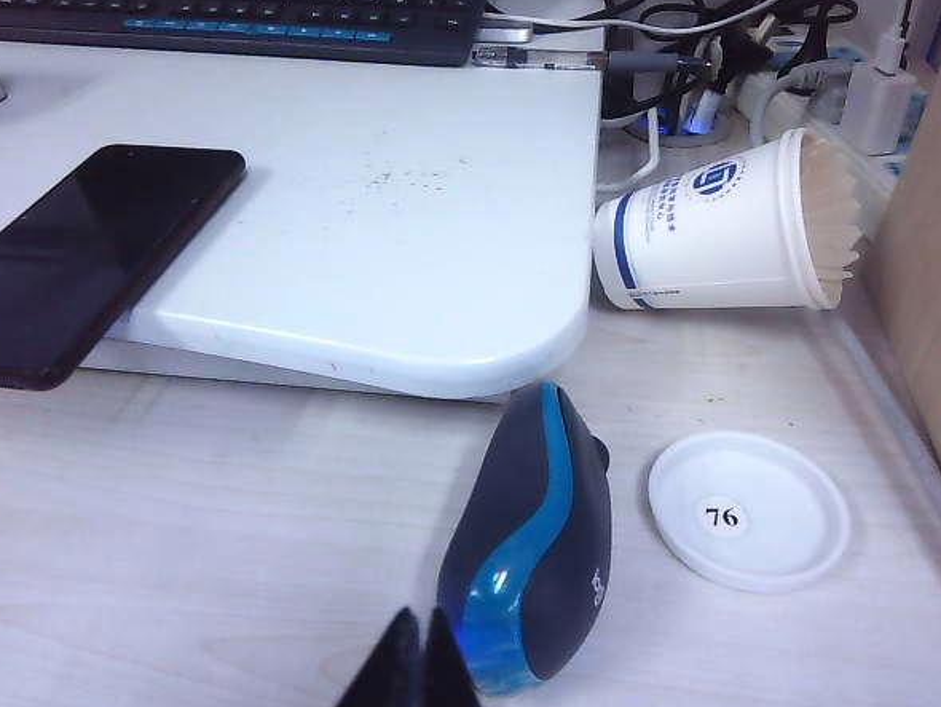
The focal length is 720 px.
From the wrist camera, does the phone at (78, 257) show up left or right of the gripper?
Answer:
left
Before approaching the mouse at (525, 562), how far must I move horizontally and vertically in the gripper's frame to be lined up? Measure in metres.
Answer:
right by 0.016 m, down by 0.069 m
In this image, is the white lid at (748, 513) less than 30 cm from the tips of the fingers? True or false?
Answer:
true
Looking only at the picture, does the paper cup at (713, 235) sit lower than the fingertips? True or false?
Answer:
false
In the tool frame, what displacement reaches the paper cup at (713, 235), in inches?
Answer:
right by 3.7 in, down by 1.5 in, forward by 8.4 in
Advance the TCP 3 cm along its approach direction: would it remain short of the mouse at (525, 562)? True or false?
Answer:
true
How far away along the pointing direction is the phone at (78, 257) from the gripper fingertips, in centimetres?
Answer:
18.6 cm
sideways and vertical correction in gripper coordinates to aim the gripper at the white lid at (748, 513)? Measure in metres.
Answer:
right by 0.098 m, down by 0.110 m
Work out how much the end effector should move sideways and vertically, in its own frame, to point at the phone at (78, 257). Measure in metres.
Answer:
left by 0.152 m, down by 0.037 m
